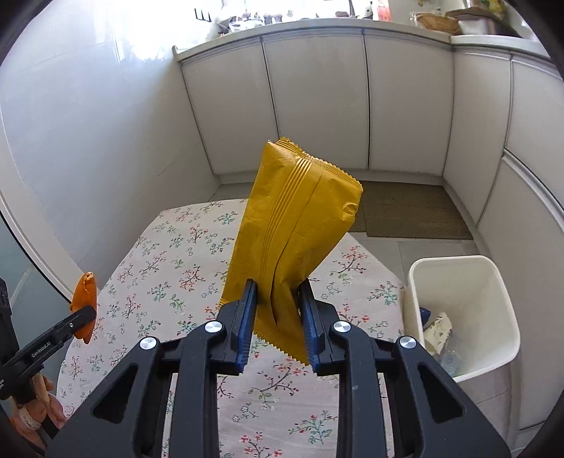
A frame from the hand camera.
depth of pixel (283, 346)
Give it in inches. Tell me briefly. Estimated at 4.6 inches.
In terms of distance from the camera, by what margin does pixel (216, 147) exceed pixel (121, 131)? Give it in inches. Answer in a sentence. That's about 18.6 inches.
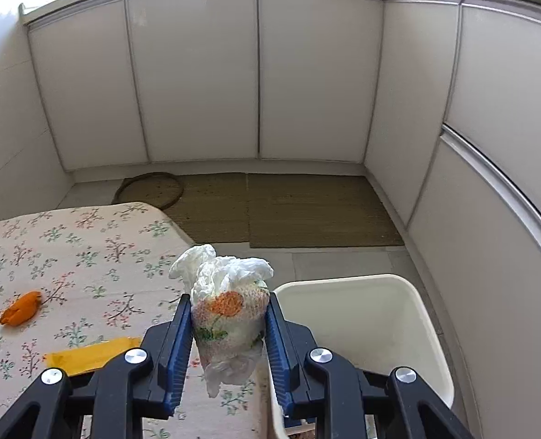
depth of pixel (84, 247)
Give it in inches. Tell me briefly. Estimated at 14.9 inches.
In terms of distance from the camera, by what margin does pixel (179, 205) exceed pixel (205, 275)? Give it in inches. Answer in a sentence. That's about 31.9 inches.
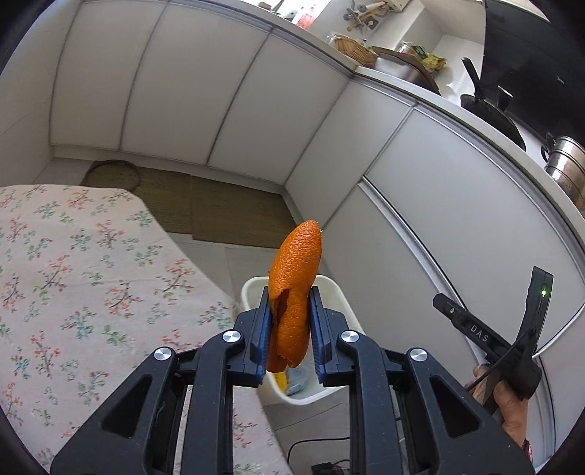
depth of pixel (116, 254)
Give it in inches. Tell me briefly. Estimated at 10.3 inches.
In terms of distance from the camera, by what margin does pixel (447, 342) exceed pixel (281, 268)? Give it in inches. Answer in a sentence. That's about 11.7 inches.
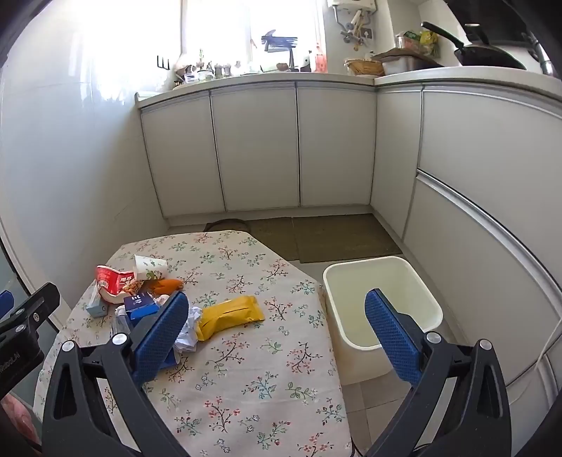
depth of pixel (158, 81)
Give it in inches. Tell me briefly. Estimated at 37.8 inches.
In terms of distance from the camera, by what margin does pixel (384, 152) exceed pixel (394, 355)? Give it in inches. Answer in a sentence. That's about 32.4 inches.
